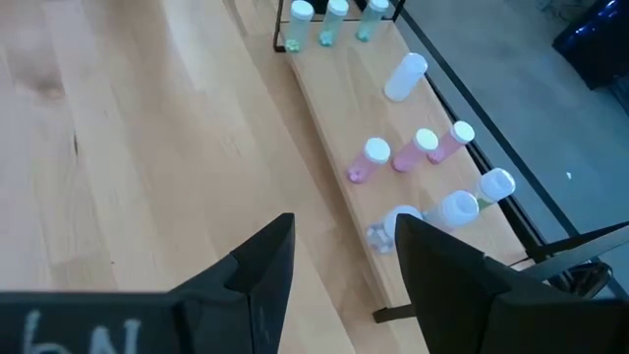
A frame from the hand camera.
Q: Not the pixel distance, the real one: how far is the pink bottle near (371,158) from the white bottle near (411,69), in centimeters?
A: 15.5 cm
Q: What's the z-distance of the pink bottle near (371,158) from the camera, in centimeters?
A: 31.7 cm
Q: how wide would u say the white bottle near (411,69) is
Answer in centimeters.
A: 3.4 cm
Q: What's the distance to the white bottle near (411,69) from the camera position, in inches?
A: 15.6 in
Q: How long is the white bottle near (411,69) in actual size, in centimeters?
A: 6.7 cm
